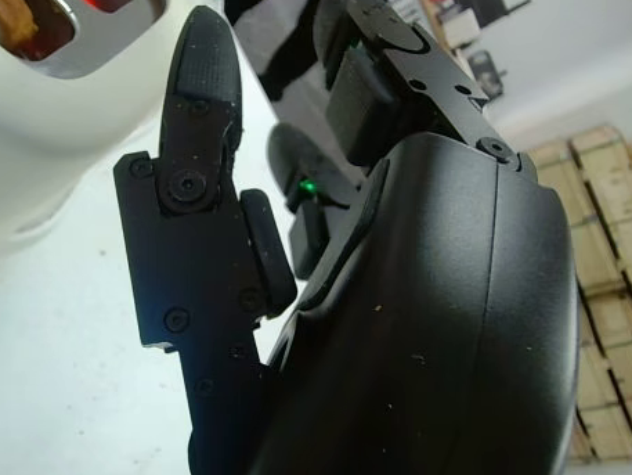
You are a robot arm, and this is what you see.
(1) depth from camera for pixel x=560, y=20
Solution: It's roughly 144.6 inches from the lens.
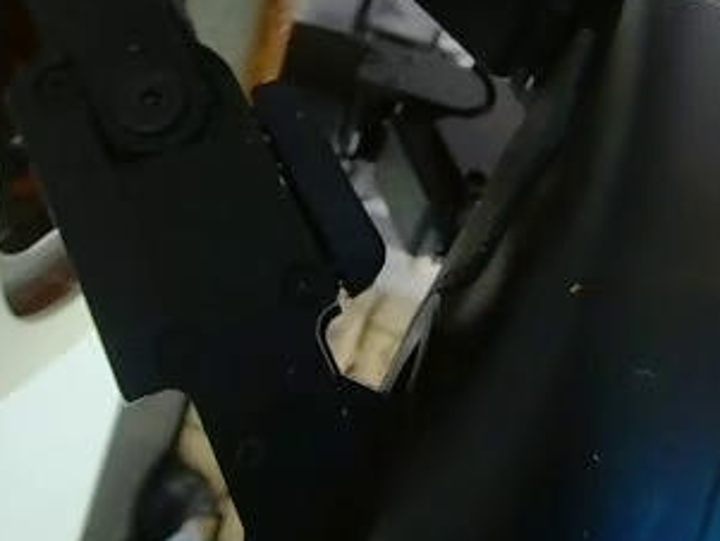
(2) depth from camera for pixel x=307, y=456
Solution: It's roughly 2.8 inches from the lens.
